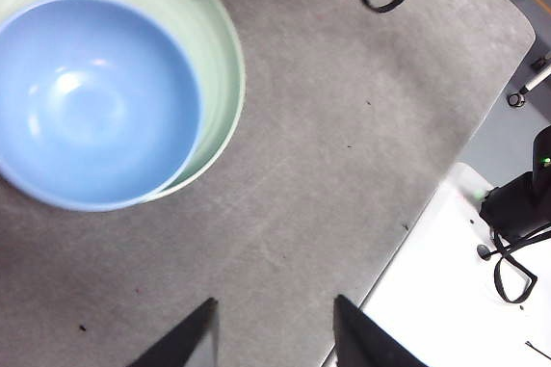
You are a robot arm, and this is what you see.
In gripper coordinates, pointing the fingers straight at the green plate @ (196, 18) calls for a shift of 7.8 centimetres to the left and 9.1 centimetres up.
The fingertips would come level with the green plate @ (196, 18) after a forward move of 34.7 centimetres.
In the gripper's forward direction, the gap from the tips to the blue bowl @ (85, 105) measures 23.1 centimetres.
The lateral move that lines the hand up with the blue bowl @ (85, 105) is 14.6 centimetres to the left.
